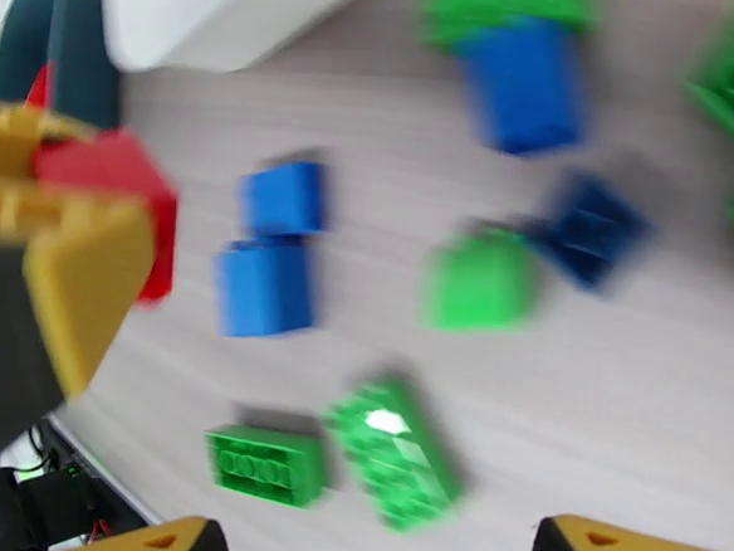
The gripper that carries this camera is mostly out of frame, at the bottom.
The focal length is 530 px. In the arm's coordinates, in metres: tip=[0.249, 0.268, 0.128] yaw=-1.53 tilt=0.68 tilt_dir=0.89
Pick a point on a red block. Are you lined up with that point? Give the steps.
Red block: at (111, 164)
Spot straight below the gripper: (557, 400)
Offset right in the image: about -0.078 m
Offset up in the image: about 0.078 m
Image right, in the arm's axes = (cos(yaw), sin(yaw)) = (cos(-1.53), sin(-1.53)) = (0.041, -0.999)
Image up, in the arm's axes = (-sin(yaw), cos(yaw)) = (0.999, 0.041)
Move = offset right * image right + offset up * image up = -0.078 * (0.041, -0.999) + 0.078 * (0.999, 0.041) = (0.075, 0.081) m
Goal = tip + move = (0.249, 0.268) + (0.075, 0.081) = (0.324, 0.349) m
Length of the move = sqrt(0.075^2 + 0.081^2) = 0.110 m
Lined up (within 0.02 m)? 0.110 >= 0.02, so no
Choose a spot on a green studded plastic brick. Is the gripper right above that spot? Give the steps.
Green studded plastic brick: at (274, 466)
Spot straight below the gripper: (557, 400)
Offset right in the image: about -0.126 m
Offset up in the image: about -0.044 m
Image right, in the arm's axes = (cos(yaw), sin(yaw)) = (cos(-1.53), sin(-1.53)) = (0.041, -0.999)
Image up, in the arm's axes = (-sin(yaw), cos(yaw)) = (0.999, 0.041)
Move = offset right * image right + offset up * image up = -0.126 * (0.041, -0.999) + (-0.044) * (0.999, 0.041) = (-0.049, 0.124) m
Goal = tip + move = (0.249, 0.268) + (-0.049, 0.124) = (0.200, 0.392) m
Length of the move = sqrt((-0.049)^2 + 0.124^2) = 0.133 m
Lined up (within 0.02 m)? 0.133 >= 0.02, so no
